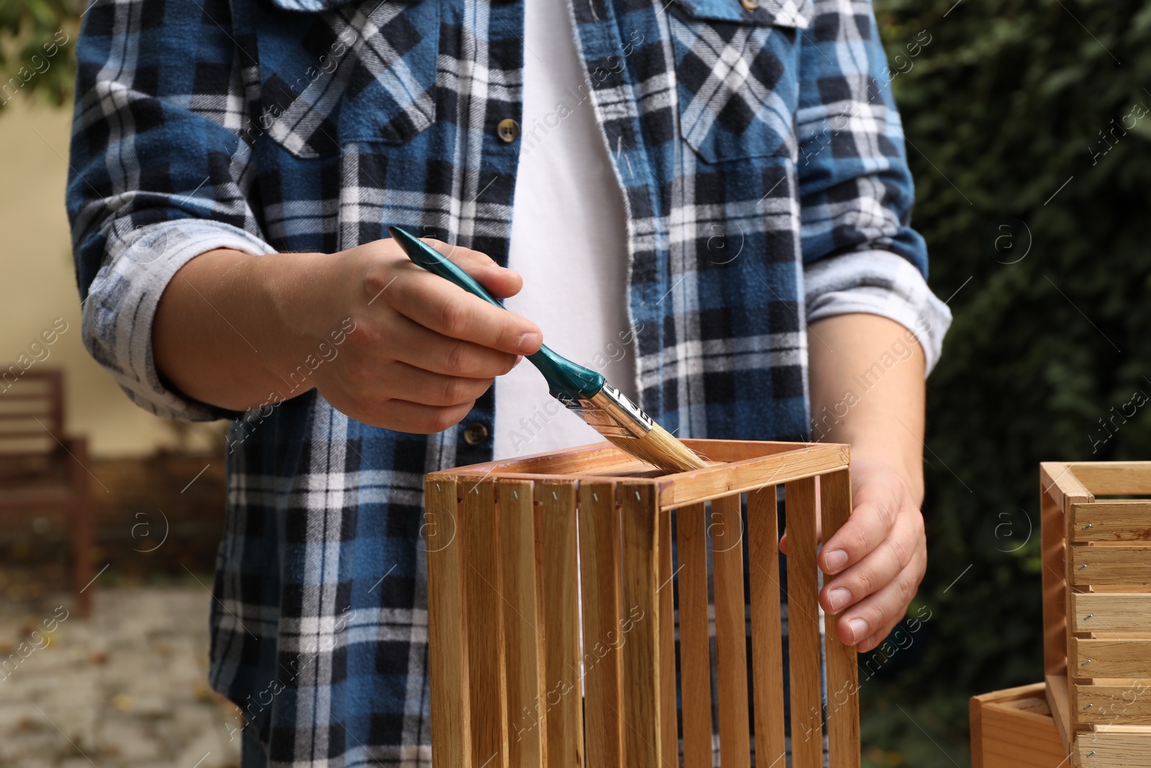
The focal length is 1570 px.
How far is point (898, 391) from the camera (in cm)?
111.4
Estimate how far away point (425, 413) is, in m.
0.84
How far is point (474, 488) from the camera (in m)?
0.81
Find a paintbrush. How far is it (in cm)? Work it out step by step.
Location: (575, 381)
Edge pixels: (388, 227), (685, 471)
Size in pixels = sqrt((685 - 388)^2 + (471 - 227)^2) = 384 px
Real size ≈ 20.1 cm
Depth = focal length * real size / size in pixels = 1570 * 20.1 / 384 = 82.2 cm
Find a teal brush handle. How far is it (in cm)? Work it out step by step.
Location: (542, 360)
Edge pixels: (388, 227), (593, 395)
Size in pixels = sqrt((593 - 388)^2 + (395 - 227)^2) = 265 px
Real size ≈ 13.6 cm
Depth = focal length * real size / size in pixels = 1570 * 13.6 / 265 = 80.6 cm
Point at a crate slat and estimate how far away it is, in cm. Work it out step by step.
Location: (749, 473)
Edge pixels: (660, 494), (846, 453)
Size in pixels = sqrt((846 - 660)^2 + (494 - 453)^2) = 190 px
Real size ≈ 10.1 cm
Depth = focal length * real size / size in pixels = 1570 * 10.1 / 190 = 83.5 cm
